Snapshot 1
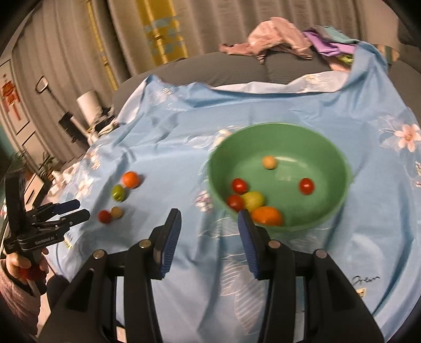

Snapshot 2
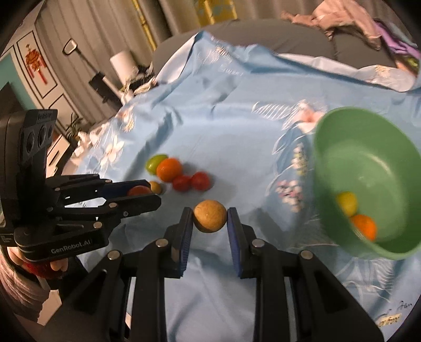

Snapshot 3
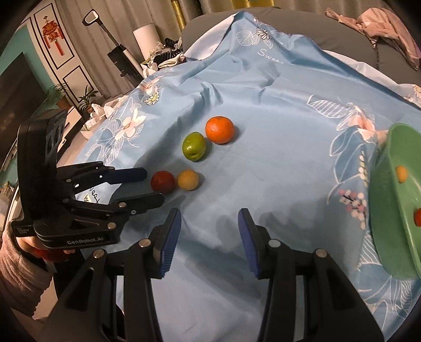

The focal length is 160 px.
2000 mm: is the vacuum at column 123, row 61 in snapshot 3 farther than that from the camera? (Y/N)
N

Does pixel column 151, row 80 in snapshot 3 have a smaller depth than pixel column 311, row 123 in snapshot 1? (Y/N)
N

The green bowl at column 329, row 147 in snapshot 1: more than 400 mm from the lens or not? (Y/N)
N

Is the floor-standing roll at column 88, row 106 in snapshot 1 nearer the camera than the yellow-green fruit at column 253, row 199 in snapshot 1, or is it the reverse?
The yellow-green fruit

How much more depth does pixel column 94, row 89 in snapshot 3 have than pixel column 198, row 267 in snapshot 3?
1504 mm

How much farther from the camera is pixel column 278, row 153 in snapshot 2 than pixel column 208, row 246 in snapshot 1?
37 mm

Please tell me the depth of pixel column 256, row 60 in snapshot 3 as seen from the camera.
389 mm

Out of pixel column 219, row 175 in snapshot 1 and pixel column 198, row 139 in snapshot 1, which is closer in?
Pixel column 219, row 175 in snapshot 1

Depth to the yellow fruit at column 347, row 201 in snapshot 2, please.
128 mm

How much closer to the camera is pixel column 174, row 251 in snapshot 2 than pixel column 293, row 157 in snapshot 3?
119 mm

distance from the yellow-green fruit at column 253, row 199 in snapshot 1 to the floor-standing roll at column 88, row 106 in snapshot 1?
1388 mm

